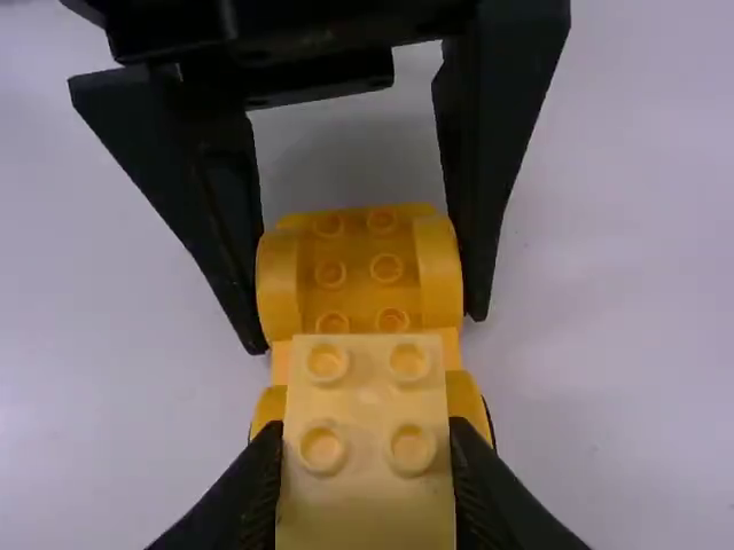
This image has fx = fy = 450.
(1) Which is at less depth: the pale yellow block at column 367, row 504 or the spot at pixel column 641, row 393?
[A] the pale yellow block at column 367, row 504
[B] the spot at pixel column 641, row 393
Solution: [A]
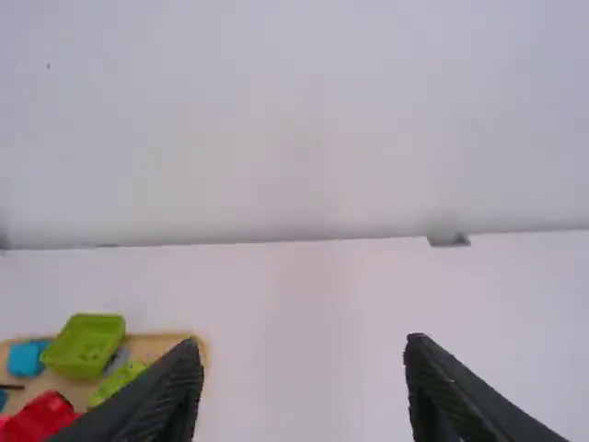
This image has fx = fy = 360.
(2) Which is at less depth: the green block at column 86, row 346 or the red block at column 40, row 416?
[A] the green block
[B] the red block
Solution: [B]
